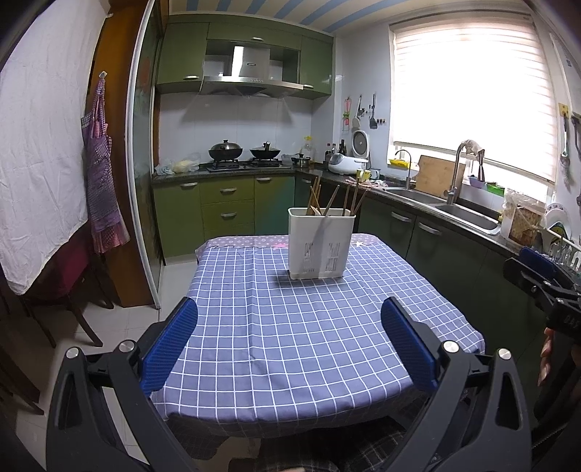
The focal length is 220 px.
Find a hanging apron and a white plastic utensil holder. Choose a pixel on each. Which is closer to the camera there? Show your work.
Hanging apron: pixel (102, 174), depth ≈ 83.9 cm
White plastic utensil holder: pixel (320, 242), depth ≈ 48.7 cm
Comparison: 48.7 < 83.9
Closer to the camera: white plastic utensil holder
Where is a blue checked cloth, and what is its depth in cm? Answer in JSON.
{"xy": [291, 334], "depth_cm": 36.3}
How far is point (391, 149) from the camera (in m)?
1.65
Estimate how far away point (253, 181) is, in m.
1.89
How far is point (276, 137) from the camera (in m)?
2.35
